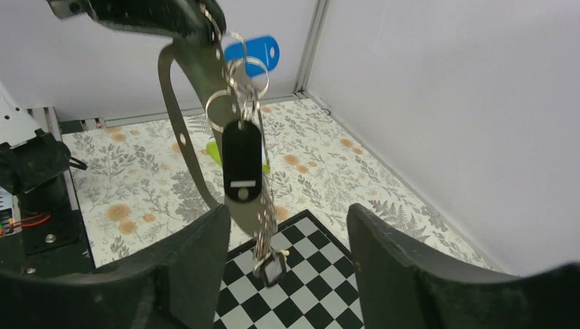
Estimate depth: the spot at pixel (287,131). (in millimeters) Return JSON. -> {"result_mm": 890}
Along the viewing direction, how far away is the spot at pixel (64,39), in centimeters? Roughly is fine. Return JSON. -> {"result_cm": 67}
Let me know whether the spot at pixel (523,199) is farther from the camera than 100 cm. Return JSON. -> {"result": false}
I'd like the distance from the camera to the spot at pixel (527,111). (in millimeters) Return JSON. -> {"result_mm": 601}
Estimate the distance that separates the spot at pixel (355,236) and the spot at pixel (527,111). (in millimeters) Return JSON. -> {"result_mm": 651}
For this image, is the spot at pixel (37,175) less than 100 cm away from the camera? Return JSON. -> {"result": true}
